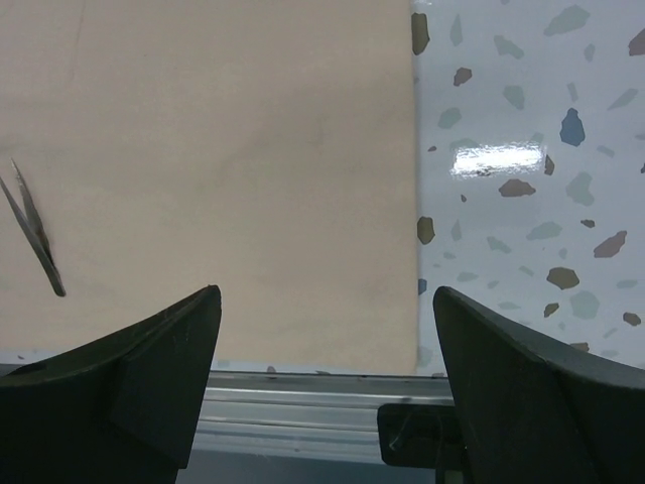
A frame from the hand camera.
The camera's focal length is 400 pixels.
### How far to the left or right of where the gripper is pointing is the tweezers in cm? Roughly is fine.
I'd say 25 centimeters to the left.

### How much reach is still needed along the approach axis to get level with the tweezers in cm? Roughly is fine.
14 centimeters ahead.

